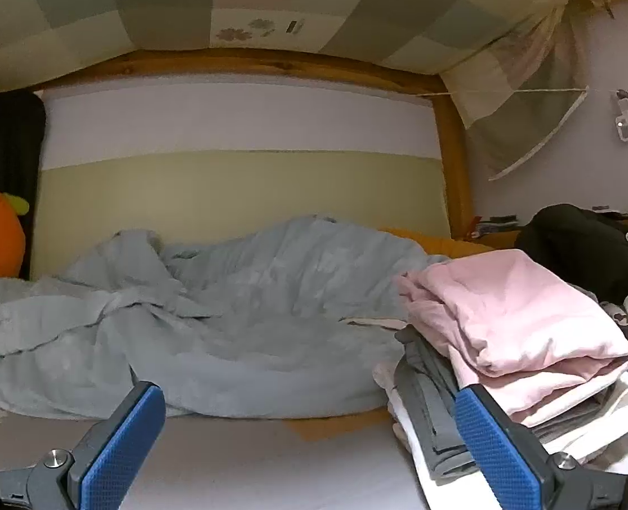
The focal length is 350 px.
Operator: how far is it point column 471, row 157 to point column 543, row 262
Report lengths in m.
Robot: 0.647
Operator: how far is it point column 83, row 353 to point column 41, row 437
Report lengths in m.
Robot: 0.157
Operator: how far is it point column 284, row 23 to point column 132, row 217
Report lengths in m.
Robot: 0.687
